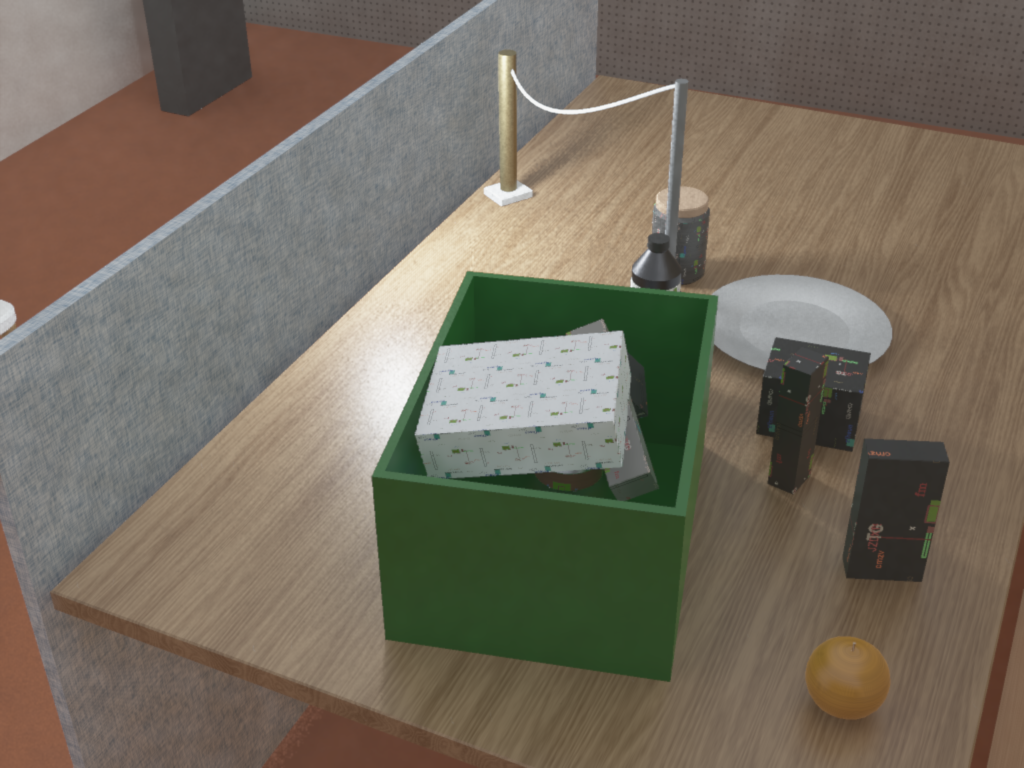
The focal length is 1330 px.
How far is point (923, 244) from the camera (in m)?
2.089
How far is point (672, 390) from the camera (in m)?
1.615
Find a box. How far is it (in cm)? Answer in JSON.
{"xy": [894, 509], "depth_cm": 140.5}
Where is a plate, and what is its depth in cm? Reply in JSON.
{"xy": [796, 317], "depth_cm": 190.6}
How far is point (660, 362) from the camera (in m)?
1.595
